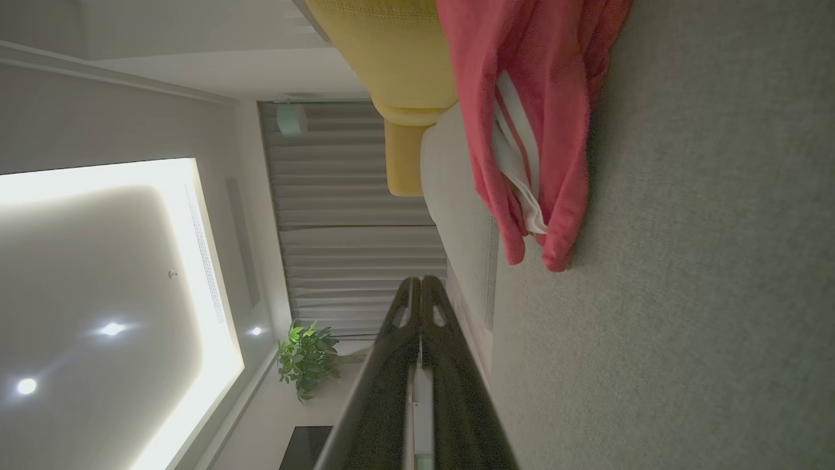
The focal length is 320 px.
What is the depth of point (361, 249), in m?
4.075
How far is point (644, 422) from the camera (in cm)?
16.4
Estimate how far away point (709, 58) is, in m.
0.123
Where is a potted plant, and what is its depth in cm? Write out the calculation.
Position in the image: (306, 360)
Endpoints: (280, 362), (334, 361)
Size in the image = sqrt((334 - 280)^2 + (362 - 361)^2) = 54 px
Physical size ≈ 59.4 cm
Depth = focal length * physical size / size in the image = 320 * 59.4 / 54 = 352.0 cm
